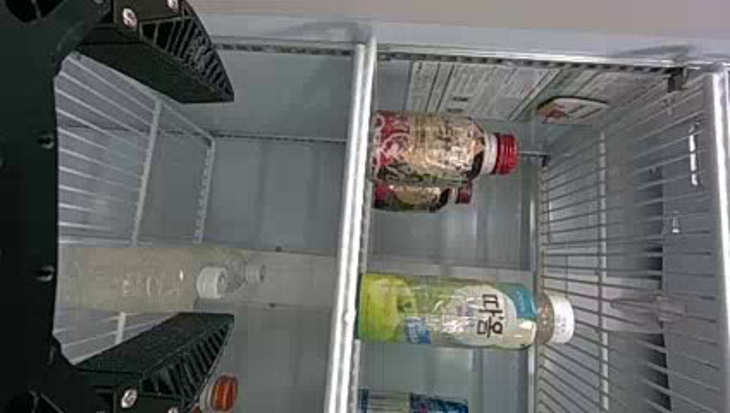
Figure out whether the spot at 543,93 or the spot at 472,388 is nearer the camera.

the spot at 543,93

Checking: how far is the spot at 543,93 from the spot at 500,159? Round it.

0.13 m

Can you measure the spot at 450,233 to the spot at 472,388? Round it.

0.25 m

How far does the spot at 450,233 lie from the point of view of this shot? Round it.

0.64 m

